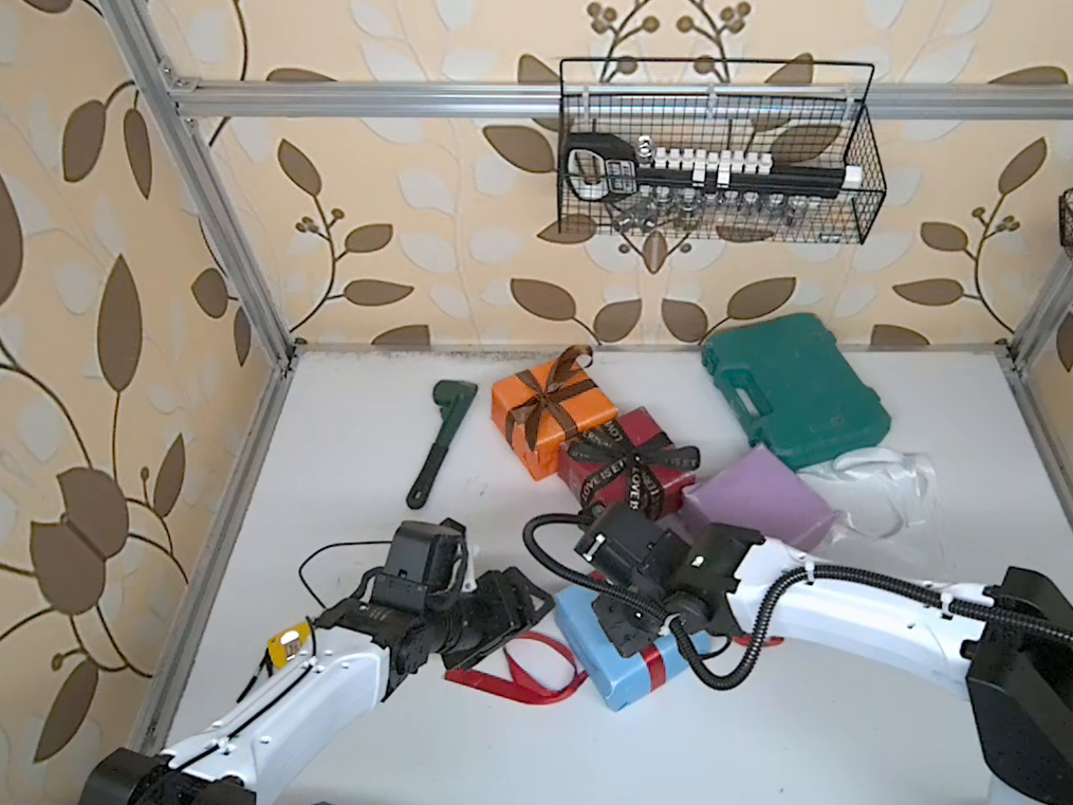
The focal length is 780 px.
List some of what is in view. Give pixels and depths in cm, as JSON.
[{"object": "black printed ribbon bow", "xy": [592, 446], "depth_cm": 99.9}, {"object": "brown ribbon bow", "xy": [565, 382], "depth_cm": 108.5}, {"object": "orange gift box", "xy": [538, 405], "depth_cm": 103.4}, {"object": "green plastic tool case", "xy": [788, 382], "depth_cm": 112.8}, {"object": "socket set rail", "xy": [597, 166], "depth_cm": 85.9}]
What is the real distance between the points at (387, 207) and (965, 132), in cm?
76.0
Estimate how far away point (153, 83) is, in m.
0.903
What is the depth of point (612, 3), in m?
0.861
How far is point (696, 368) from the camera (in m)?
1.205
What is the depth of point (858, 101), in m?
0.910
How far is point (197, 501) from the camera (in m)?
1.051
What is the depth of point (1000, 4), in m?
0.861
